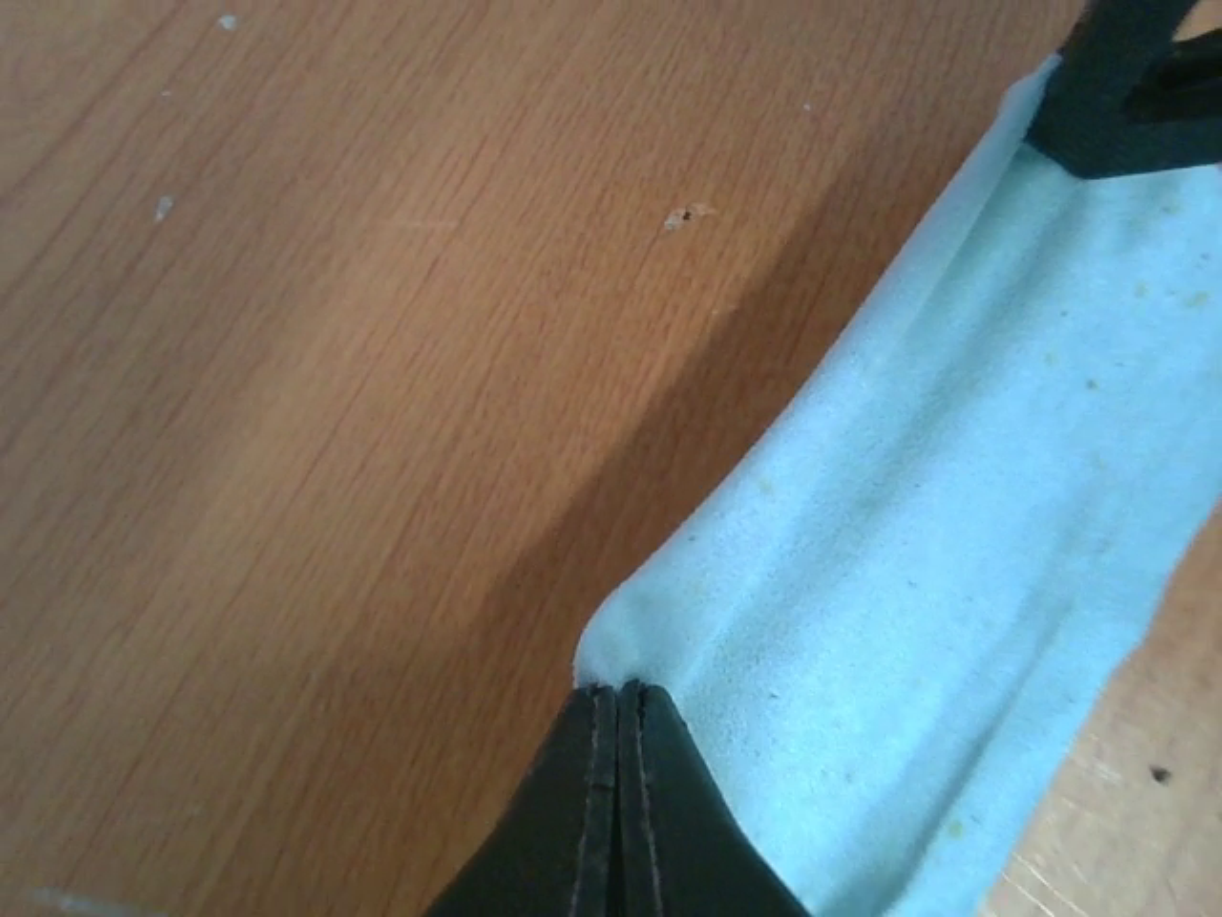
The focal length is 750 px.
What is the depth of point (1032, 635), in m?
0.11
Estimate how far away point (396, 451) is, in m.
0.12
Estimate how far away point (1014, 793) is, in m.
0.11
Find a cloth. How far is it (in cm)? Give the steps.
Location: (955, 516)
Opposite edges: (811, 378), (1140, 639)
Size in the image = √((1140 - 811)² + (639 - 378)²) = 420 px
Actual size ≈ 6.4 cm
Depth = focal length × actual size / size in the image = 750 × 6.4 / 420 = 11.4 cm
